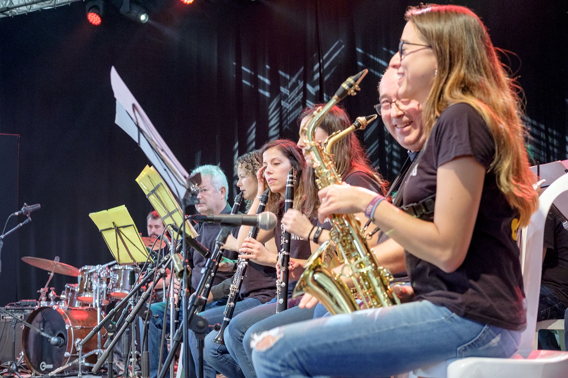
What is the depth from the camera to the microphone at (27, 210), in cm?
655.5
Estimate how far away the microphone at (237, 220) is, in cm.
185.2
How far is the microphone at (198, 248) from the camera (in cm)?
206.6
